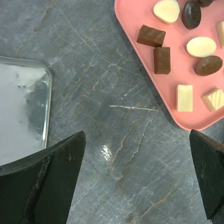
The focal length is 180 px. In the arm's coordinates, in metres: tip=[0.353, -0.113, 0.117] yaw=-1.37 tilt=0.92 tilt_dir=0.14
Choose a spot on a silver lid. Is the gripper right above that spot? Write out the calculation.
Silver lid: at (15, 107)
Spot straight below the gripper: (132, 129)
Offset right in the picture ~ -0.154 m
Offset up in the picture ~ 0.030 m
Picture right, in the arm's axes = (cos(yaw), sin(yaw)) = (cos(-1.37), sin(-1.37)) = (0.199, -0.980)
Picture up, in the arm's axes = (-sin(yaw), cos(yaw)) = (0.980, 0.199)
Move = offset right * picture right + offset up * picture up = -0.154 * (0.199, -0.980) + 0.030 * (0.980, 0.199) = (-0.001, 0.157) m
Target = tip + move = (0.353, -0.113) + (-0.001, 0.157) = (0.352, 0.044) m
Length of the move = sqrt((-0.001)**2 + 0.157**2) = 0.157 m
Lined up (within 0.02 m)? 0.157 >= 0.02, so no
